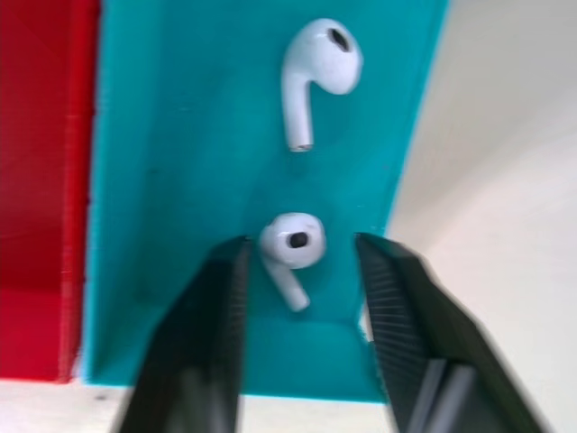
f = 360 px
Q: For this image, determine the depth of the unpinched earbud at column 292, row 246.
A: Approximately 11.2cm.
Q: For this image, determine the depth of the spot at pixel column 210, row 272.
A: Approximately 7.3cm.
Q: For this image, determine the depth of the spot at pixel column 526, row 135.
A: Approximately 13.0cm.
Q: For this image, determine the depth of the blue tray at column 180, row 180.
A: Approximately 10.9cm.
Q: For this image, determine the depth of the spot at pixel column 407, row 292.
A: Approximately 7.0cm.
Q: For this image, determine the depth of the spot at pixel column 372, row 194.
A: Approximately 11.9cm.
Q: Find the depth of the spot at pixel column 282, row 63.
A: Approximately 10.5cm.
